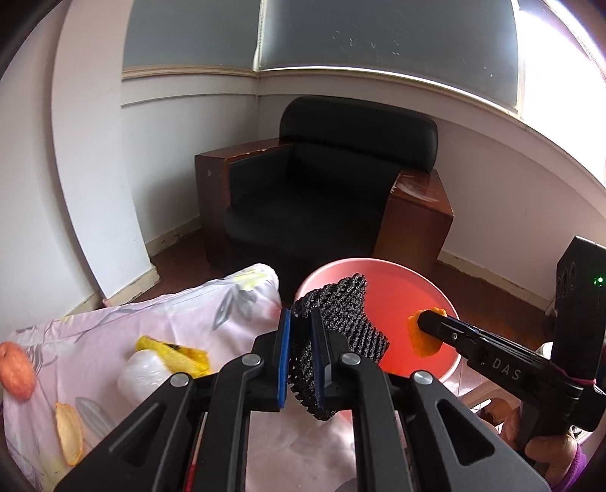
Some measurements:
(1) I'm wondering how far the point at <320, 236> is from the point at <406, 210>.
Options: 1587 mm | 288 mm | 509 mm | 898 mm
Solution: 288 mm
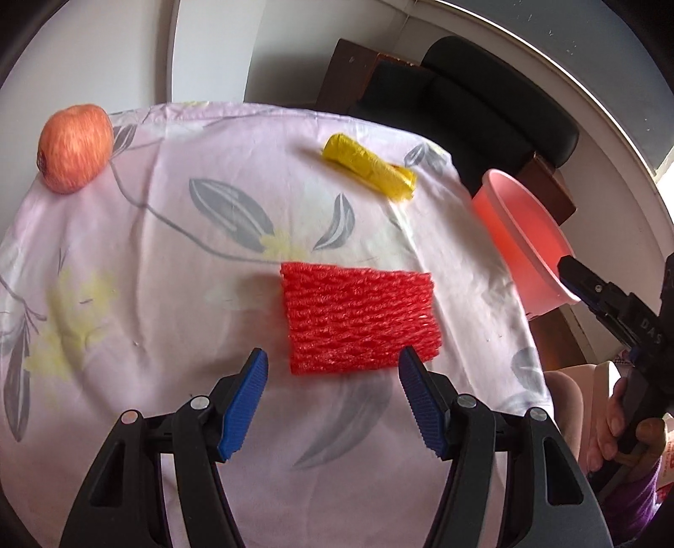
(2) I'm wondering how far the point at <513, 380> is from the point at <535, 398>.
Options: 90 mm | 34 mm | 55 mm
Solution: 34 mm
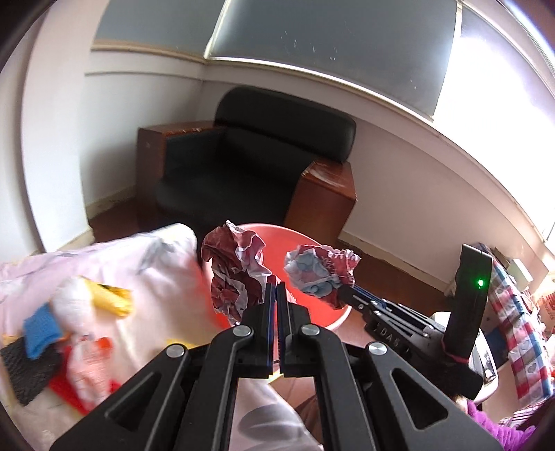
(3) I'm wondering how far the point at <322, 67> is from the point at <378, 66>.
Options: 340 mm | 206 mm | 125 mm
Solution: 340 mm
